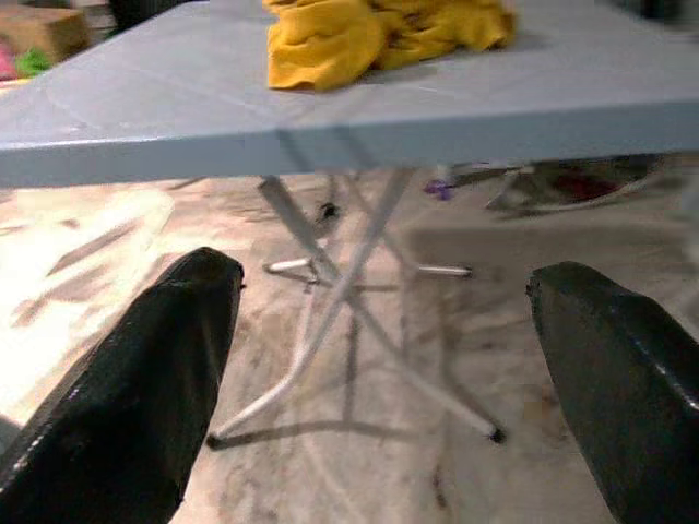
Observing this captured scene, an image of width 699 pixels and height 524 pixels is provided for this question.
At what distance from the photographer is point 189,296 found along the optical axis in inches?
2.85

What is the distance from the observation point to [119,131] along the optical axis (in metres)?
0.382

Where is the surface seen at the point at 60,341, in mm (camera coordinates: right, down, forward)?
(-772, 225, 1186)

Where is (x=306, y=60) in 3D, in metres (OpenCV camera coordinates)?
(-0.040, -0.182, 0.409)

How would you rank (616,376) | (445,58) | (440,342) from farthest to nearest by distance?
(440,342) → (445,58) → (616,376)

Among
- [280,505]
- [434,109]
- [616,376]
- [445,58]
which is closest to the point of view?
[616,376]

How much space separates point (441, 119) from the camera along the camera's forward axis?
0.338 metres

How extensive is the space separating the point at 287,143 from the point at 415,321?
0.831 m

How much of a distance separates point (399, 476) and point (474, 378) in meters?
0.271

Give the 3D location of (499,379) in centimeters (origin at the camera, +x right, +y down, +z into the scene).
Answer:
(32.7, 26.6, 96.4)

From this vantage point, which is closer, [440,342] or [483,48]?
[483,48]

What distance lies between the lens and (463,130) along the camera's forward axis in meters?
0.340

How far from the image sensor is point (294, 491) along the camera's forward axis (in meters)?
0.831

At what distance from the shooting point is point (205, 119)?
0.383 metres

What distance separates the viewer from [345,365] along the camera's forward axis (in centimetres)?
103.5

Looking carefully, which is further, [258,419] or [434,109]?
[258,419]

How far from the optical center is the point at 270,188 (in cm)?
65.6

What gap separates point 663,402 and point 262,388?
1015 mm

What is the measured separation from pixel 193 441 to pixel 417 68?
0.431 metres

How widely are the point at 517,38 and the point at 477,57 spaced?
8.4cm

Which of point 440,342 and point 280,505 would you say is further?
point 440,342

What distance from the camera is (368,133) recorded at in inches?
13.54

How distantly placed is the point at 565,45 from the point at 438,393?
0.640m
